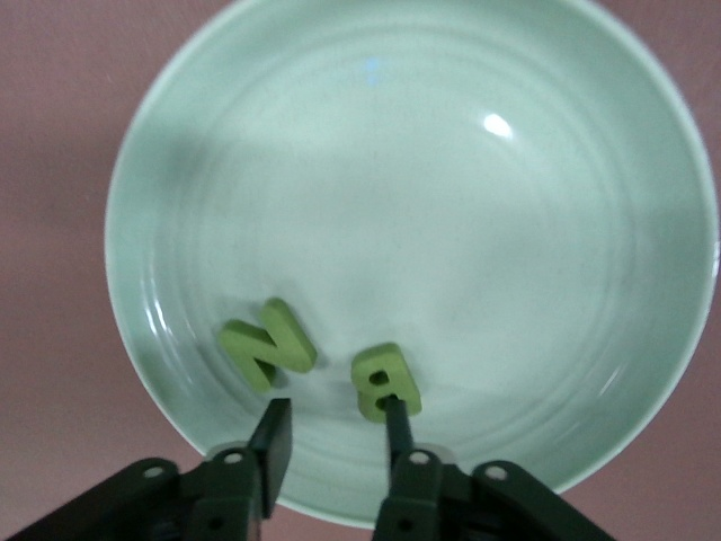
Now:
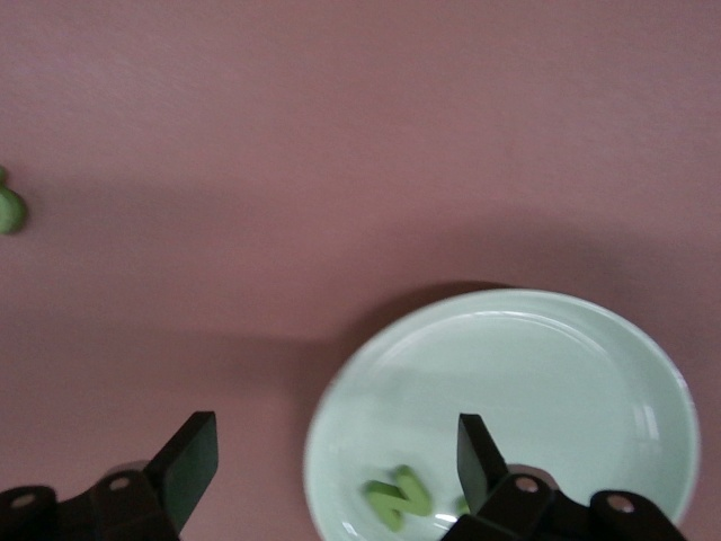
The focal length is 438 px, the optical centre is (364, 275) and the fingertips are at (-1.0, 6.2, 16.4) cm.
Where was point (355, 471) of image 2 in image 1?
[205, 303]
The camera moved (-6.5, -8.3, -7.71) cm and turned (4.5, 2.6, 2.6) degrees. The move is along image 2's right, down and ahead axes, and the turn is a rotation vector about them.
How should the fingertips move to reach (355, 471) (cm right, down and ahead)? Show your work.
Match in image 1: (205, 303)
Lens distortion: small
Without the rotation = (205, 303) rotated by (-4.5, -2.6, -2.6) degrees = (183, 346)
Parallax in x = 183 - 355 = -172 px
Pixels from centre = 183 - 364 = -181 px
Depth = (focal length × move right - pixels from centre × move ahead) / parallax = (438 × (-6.5) - (-181) × (-7.71)) / (-172) = (-2847 - 1395.51) / (-172) = -4242.51 / (-172) = 24.7 cm
Right of the camera = (x - centre x) × depth / focal length = (355 - 364) × 24.7 / 438 = -0.5 cm
Down from the camera = (y - centre y) × depth / focal length = (471 - 275) × 24.7 / 438 = 11.1 cm
From the fingertips = (right, down, depth) - fingertips = (-0.5, 11.1, 24.7) - (-1.0, 6.2, 16.4) = (0.5, 4.9, 8.3) cm
If I closed now, would that point be between the fingertips? no
